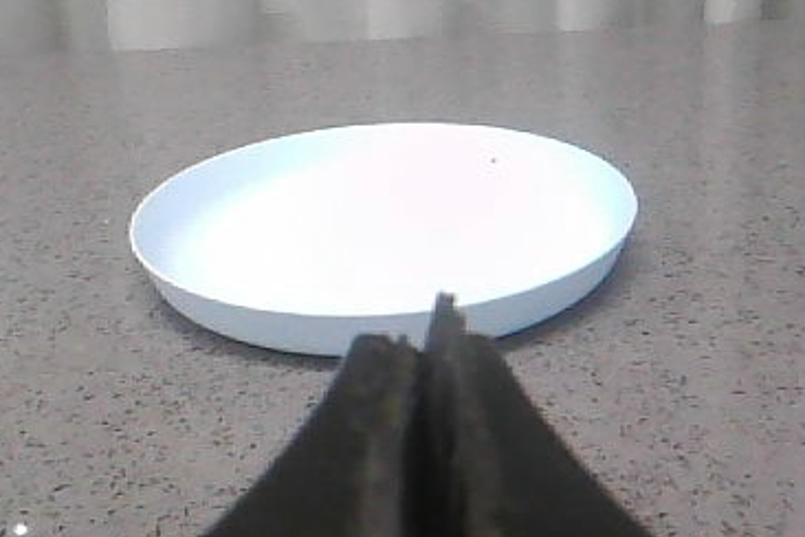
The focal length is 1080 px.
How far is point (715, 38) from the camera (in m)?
0.716
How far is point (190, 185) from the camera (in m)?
0.434
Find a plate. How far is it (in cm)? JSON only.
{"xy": [383, 225], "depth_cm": 43.0}
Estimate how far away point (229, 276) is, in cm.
39.0
